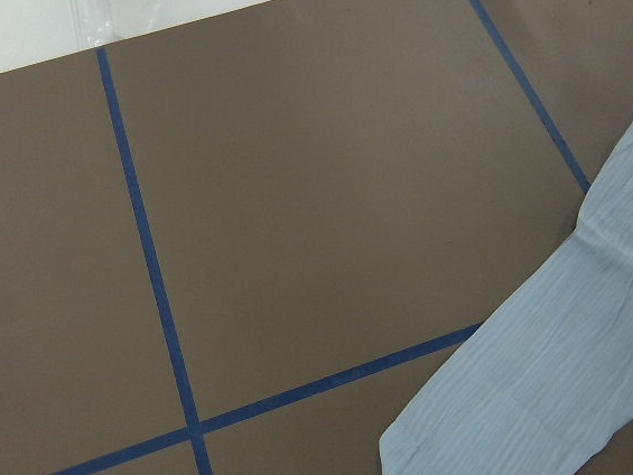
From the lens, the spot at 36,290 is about 45 cm away.
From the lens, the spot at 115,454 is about 40 cm away.
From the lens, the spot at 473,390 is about 42 cm away.
